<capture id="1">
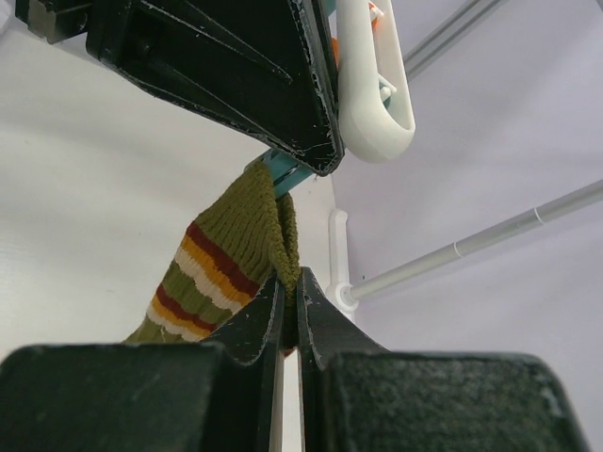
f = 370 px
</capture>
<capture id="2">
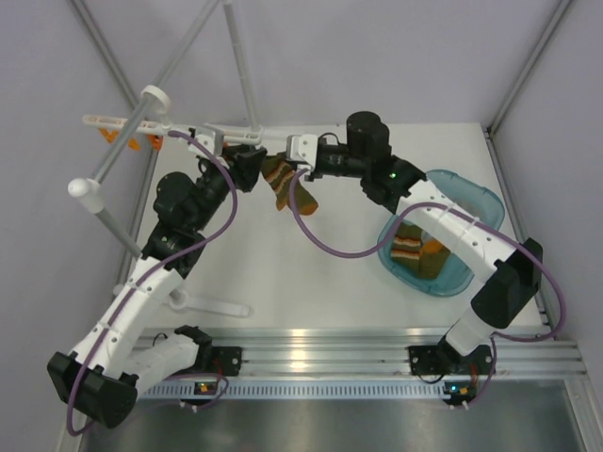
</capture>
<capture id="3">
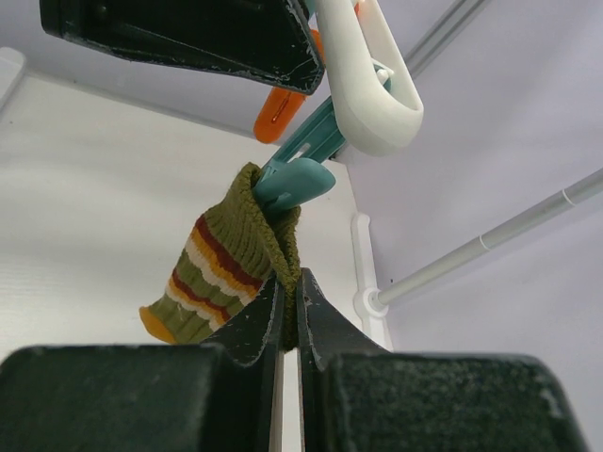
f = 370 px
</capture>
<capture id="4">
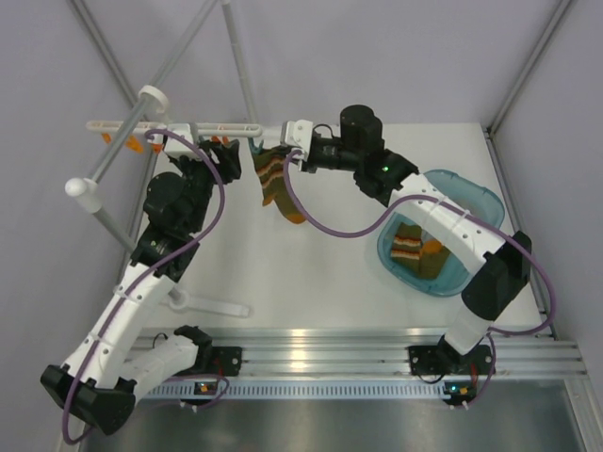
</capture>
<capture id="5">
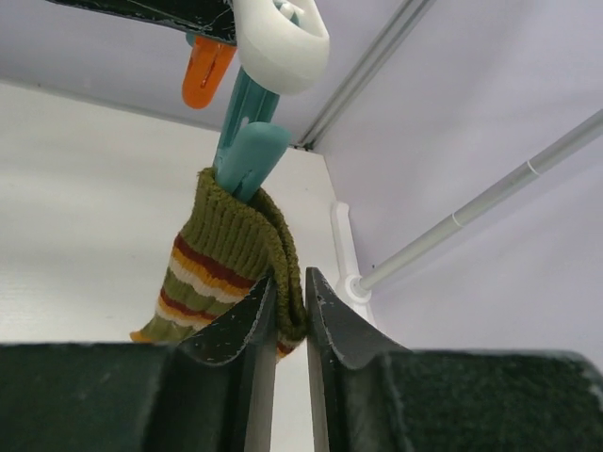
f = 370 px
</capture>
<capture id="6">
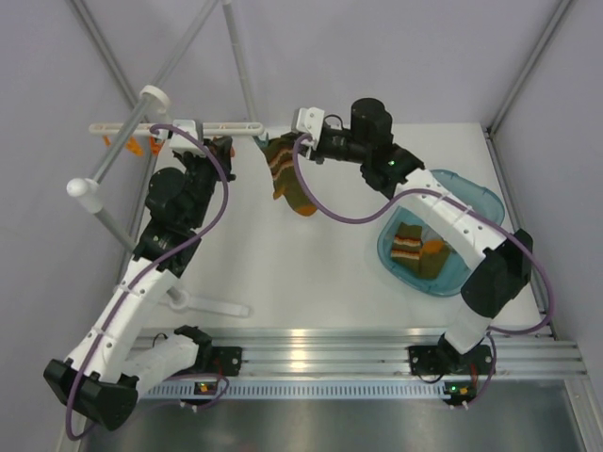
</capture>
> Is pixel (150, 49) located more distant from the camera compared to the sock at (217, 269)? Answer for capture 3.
Nope
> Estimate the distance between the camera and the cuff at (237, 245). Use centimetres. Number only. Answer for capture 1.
15.2
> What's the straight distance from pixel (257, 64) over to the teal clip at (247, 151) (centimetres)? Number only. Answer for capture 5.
3.9
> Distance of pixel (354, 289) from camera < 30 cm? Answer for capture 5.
Nope
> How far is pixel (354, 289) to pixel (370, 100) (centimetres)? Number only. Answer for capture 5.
36.3
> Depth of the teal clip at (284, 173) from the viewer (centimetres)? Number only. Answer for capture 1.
13.9
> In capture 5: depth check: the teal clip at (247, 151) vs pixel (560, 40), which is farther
pixel (560, 40)
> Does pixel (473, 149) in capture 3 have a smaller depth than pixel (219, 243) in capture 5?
Nope
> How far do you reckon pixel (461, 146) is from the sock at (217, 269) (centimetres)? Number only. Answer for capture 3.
53.0
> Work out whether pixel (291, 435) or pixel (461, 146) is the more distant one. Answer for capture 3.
pixel (461, 146)
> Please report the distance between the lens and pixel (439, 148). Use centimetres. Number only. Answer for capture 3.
61.7
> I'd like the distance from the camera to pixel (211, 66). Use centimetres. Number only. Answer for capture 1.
11.5
